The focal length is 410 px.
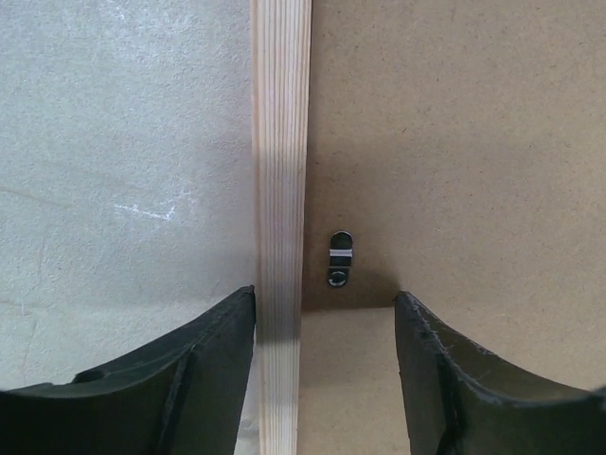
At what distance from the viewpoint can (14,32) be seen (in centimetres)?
12.0

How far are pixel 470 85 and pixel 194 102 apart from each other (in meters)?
0.085

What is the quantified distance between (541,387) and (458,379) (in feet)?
0.044

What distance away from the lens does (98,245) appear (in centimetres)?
14.8

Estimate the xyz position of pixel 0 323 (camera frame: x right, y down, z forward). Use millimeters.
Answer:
(-110, 35, 160)

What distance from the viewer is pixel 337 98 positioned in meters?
0.123

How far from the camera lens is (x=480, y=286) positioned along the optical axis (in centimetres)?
15.1

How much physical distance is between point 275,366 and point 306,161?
7.8 centimetres

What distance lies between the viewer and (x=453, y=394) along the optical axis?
7.0 cm

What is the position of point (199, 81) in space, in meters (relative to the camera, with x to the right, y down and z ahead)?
(-0.031, -0.044, 0.126)

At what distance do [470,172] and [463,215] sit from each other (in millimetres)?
16

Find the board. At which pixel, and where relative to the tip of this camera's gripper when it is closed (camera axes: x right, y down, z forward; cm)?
(527, 142), offset (6.6, -5.4, -2.0)

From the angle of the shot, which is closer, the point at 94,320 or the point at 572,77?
the point at 572,77

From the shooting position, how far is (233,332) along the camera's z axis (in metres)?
0.115

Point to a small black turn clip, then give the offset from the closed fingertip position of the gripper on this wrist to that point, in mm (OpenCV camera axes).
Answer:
[341, 258], offset (5, -15, -5)

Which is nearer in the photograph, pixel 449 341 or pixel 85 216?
pixel 449 341

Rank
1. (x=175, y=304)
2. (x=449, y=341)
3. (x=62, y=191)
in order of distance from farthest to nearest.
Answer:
(x=175, y=304) → (x=62, y=191) → (x=449, y=341)

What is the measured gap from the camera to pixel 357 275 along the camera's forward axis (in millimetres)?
148

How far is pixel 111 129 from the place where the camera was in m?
0.132
